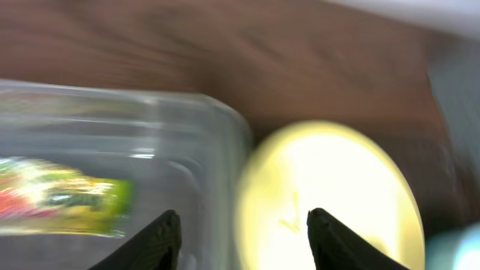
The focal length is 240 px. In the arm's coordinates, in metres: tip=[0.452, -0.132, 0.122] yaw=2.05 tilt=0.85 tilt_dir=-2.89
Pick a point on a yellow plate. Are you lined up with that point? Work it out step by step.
Yellow plate: at (319, 166)
Where the gripper would land if lowered straight down: (204, 224)
Offset right in the picture: about 0.111 m
Offset up in the picture: about 0.057 m
Picture right, in the arm's axes = (cos(yaw), sin(yaw)) = (cos(2.05), sin(2.05)) = (-0.461, 0.887)
Picture up, in the arm's axes = (-sin(yaw), cos(yaw)) = (-0.887, -0.461)
Move = offset right * picture right + offset up * picture up = 0.111 * (-0.461, 0.887) + 0.057 * (-0.887, -0.461) = (-0.102, 0.072) m
New position = tip + move = (0.452, -0.132) + (-0.102, 0.072) = (0.350, -0.060) m
Length of the move = sqrt((-0.102)^2 + 0.072^2) = 0.125 m
Lined up (within 0.02 m)? 0.125 >= 0.02, so no
